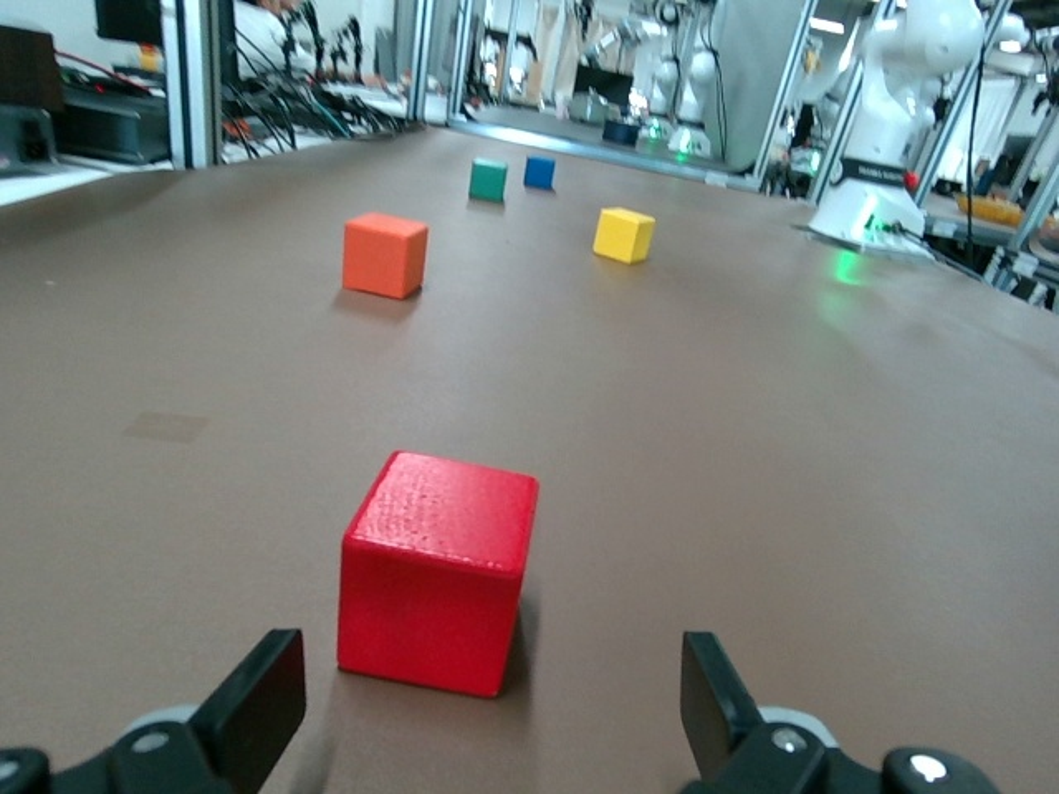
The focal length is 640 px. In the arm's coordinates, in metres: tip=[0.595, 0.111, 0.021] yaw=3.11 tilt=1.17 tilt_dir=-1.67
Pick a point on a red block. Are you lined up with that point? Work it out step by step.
Red block: at (436, 545)
Spot straight below the gripper: (481, 721)
Gap right in the image ~ -0.019 m
Gap up in the image ~ 0.016 m
Image right, in the arm's axes = (cos(yaw), sin(yaw)) = (cos(3.11), sin(3.11)) = (-1.000, 0.032)
Image up, in the arm's axes = (-sin(yaw), cos(yaw)) = (-0.032, -1.000)
Move = gap right * image right + gap up * image up = -0.019 * (-1.000, 0.032) + 0.016 * (-0.032, -1.000) = (0.018, -0.017) m
Target = tip + move = (0.595, 0.111) + (0.018, -0.017) = (0.613, 0.094) m
Length of the move = sqrt(0.018**2 + (-0.017)**2) = 0.025 m
Lined up (within 0.02 m)? 0.025 >= 0.02, so no
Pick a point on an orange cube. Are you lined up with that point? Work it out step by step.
Orange cube: at (384, 257)
Spot straight below the gripper: (481, 721)
Gap right in the image ~ -0.098 m
Gap up in the image ~ 0.345 m
Image right, in the arm's axes = (cos(yaw), sin(yaw)) = (cos(3.11), sin(3.11)) = (-1.000, 0.032)
Image up, in the arm's axes = (-sin(yaw), cos(yaw)) = (-0.032, -1.000)
Move = gap right * image right + gap up * image up = -0.098 * (-1.000, 0.032) + 0.345 * (-0.032, -1.000) = (0.087, -0.348) m
Target = tip + move = (0.595, 0.111) + (0.087, -0.348) = (0.682, -0.237) m
Length of the move = sqrt(0.087**2 + (-0.348)**2) = 0.359 m
Lined up (within 0.02 m)? 0.359 >= 0.02, so no
